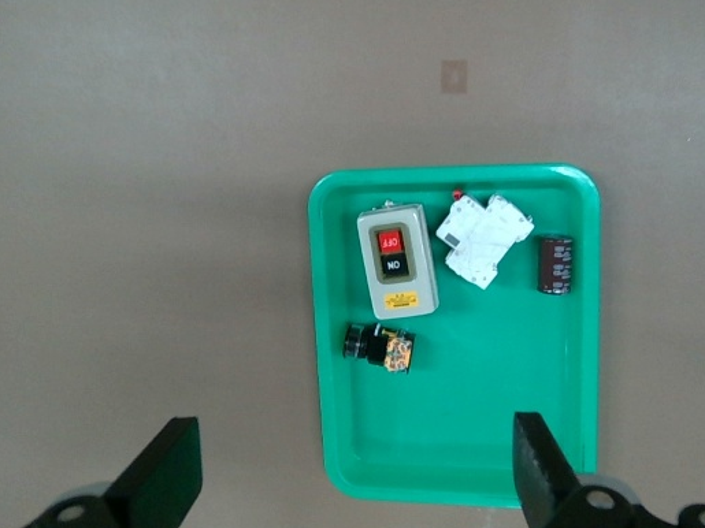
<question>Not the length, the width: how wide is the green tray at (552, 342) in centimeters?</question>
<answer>About 26.1 centimetres across.</answer>
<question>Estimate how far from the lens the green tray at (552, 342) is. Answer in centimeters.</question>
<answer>Maybe 50.3 centimetres.</answer>
